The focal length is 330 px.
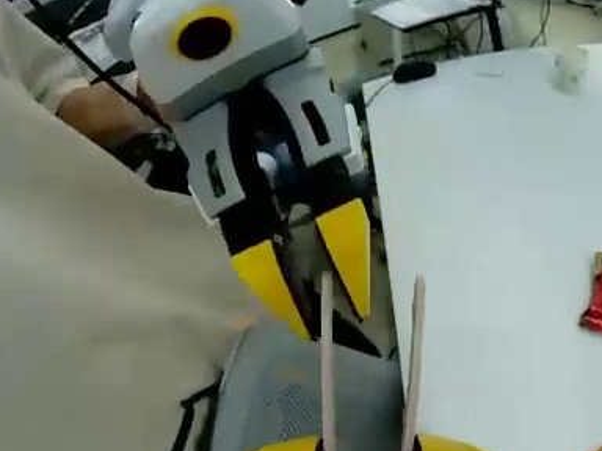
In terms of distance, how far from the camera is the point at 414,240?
382 mm

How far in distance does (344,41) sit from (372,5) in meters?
2.194

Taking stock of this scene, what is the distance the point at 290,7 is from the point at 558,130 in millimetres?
473

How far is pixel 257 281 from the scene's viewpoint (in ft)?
0.467

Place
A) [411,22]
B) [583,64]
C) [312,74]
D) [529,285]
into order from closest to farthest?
[312,74] → [529,285] → [583,64] → [411,22]

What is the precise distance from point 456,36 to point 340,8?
230.0 centimetres

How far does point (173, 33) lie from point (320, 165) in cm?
8.8

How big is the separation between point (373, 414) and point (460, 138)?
0.416m

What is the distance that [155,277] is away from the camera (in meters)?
0.219

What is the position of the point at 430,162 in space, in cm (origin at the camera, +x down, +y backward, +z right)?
(-9.9, -45.8, 18.5)

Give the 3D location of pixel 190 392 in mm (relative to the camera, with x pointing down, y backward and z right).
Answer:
(108, -197, -80)

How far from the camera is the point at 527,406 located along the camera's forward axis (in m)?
0.204

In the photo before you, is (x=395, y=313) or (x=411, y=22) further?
(x=411, y=22)

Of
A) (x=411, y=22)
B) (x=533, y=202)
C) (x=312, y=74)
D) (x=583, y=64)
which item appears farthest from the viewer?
(x=411, y=22)

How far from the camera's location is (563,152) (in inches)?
13.97

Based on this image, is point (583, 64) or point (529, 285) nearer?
point (529, 285)

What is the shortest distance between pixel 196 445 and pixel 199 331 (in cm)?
8.3

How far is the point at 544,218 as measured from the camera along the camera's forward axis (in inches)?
12.24

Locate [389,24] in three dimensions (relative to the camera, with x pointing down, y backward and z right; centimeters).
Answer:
(-56.4, -76.9, 20.4)

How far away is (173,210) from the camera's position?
0.852 feet

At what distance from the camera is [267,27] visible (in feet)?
0.410

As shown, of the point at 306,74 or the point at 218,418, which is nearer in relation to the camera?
the point at 306,74

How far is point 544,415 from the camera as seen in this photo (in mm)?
190
